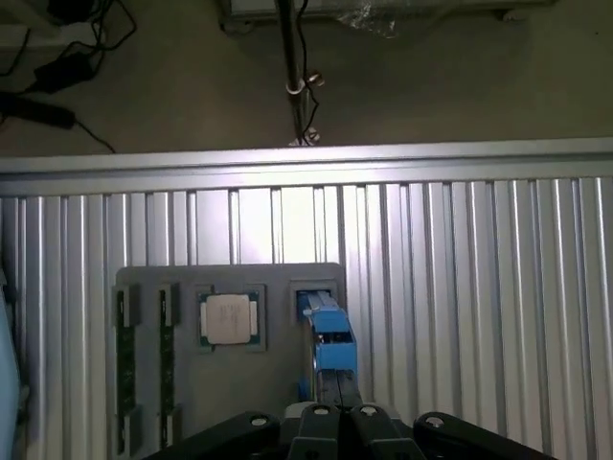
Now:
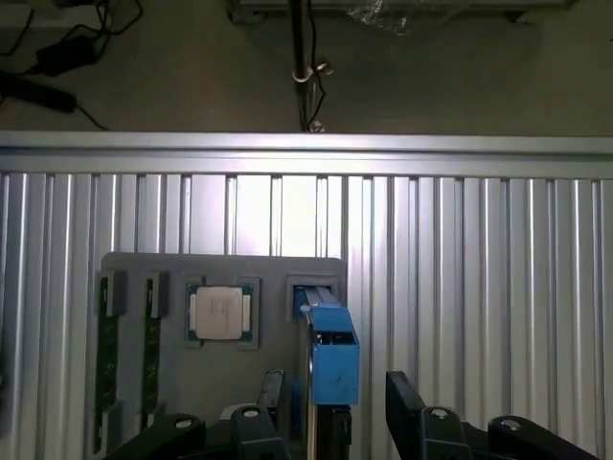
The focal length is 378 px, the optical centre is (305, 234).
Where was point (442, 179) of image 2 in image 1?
[430, 184]
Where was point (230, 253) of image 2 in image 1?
[235, 262]
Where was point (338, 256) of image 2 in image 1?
[336, 261]
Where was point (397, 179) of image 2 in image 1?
[388, 186]
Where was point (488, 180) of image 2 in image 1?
[473, 183]
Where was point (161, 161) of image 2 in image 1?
[166, 179]
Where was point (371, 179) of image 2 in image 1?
[364, 187]
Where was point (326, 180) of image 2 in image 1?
[322, 190]
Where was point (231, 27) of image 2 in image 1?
[223, 37]
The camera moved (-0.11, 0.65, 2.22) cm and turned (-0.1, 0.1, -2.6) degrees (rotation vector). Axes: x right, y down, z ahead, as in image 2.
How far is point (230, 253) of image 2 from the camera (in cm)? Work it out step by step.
Match in image 1: (235, 262)
Lens distortion: small
Without the rotation = (235, 262) rotated by (0.1, -0.1, 2.6) degrees = (233, 258)
Parallax in y = 258 - 253 = 5 px, too small to triangulate
Depth by eye ~ 32.4 cm
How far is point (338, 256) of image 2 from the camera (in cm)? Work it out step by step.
Match in image 1: (336, 261)
Lens distortion: small
Without the rotation = (336, 261) rotated by (0.1, -0.1, 2.6) degrees = (334, 262)
Parallax in y = 262 - 256 = 6 px, too small to triangulate
Depth by eye ~ 32.4 cm
